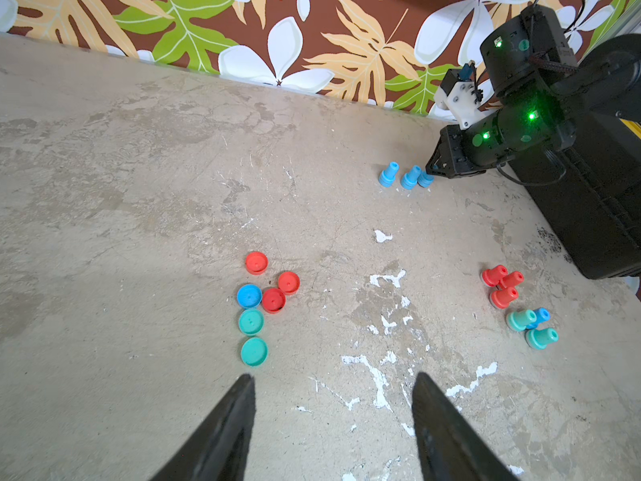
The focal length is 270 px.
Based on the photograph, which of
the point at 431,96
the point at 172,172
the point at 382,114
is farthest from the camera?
the point at 431,96

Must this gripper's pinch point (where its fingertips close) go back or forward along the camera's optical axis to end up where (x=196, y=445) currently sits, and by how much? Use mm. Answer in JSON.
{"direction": "back", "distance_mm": 29}

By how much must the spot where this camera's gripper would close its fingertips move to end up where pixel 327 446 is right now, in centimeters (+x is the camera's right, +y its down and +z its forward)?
(0.2, 13.4, 16.3)

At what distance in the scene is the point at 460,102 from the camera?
1.245 ft

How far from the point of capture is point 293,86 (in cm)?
57.8

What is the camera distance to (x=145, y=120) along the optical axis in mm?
404

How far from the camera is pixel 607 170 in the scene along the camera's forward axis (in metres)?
0.441

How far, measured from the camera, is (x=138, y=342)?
265mm

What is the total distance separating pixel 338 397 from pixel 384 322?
99 mm

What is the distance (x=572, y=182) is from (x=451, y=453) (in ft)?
2.115

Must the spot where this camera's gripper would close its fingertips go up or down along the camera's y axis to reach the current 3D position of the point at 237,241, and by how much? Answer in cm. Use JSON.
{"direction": "up", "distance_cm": 4.8}

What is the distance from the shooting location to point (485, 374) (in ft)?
1.097

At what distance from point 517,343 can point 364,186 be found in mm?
317

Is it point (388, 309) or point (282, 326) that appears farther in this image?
point (388, 309)

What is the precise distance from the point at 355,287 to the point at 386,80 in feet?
1.571

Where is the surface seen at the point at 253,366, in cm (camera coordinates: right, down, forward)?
(-6.5, 11.7, 27.3)

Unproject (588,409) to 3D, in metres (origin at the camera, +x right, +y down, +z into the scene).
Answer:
(0.366, 0.215, 0.347)

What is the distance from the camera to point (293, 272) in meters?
0.333

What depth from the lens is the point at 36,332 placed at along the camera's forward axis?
0.251 metres

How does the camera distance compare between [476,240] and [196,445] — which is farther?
[476,240]

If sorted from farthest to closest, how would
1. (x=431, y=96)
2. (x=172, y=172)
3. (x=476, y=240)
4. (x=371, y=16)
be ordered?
(x=431, y=96) → (x=371, y=16) → (x=476, y=240) → (x=172, y=172)

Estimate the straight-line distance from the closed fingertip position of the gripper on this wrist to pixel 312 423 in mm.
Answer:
206

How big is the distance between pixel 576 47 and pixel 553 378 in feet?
2.327

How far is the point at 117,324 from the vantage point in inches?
10.56

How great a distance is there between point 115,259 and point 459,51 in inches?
28.02

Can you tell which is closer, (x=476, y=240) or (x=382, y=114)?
(x=476, y=240)

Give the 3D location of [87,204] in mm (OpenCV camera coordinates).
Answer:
(-261, -39, 320)
